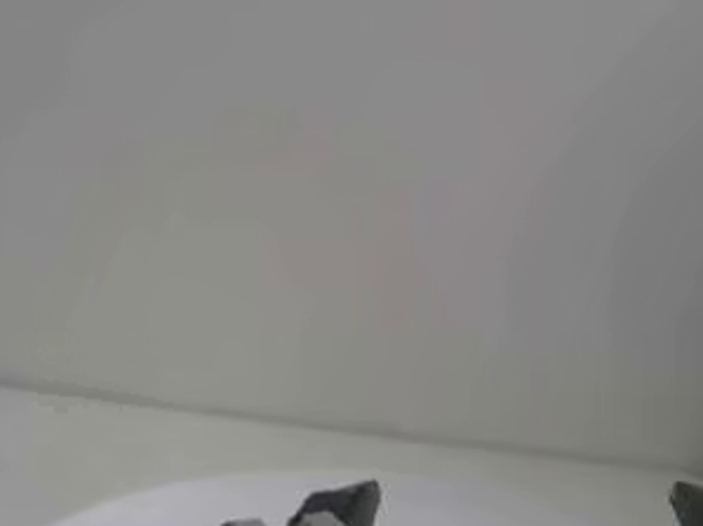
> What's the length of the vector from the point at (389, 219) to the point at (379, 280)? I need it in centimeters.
about 4.9 centimetres
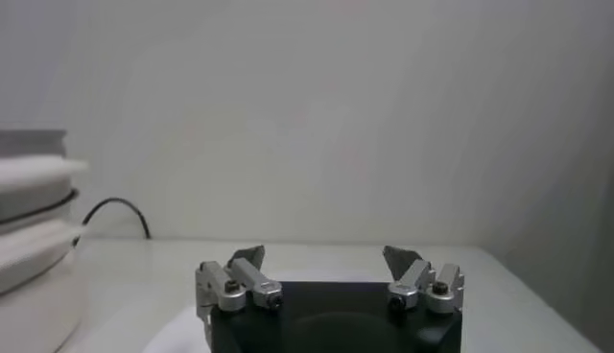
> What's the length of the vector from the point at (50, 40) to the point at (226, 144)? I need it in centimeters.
about 38.5 centimetres
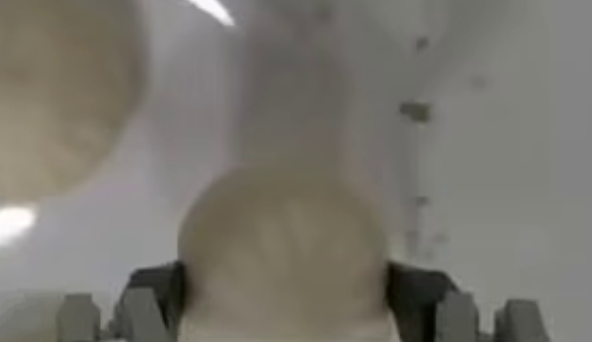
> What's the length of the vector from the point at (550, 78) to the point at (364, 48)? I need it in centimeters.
about 10.2 centimetres
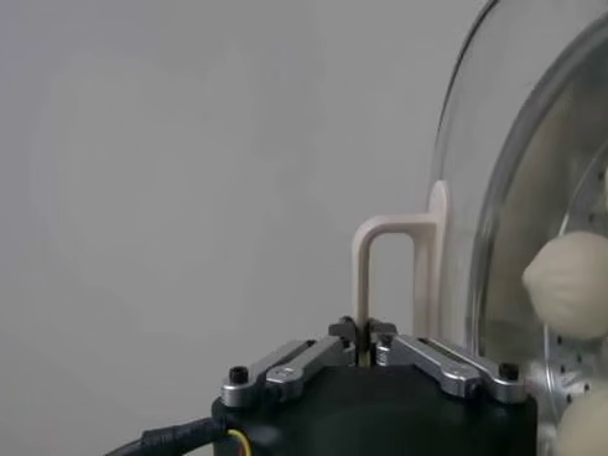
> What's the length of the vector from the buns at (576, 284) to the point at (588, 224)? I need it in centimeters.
about 5.7 centimetres
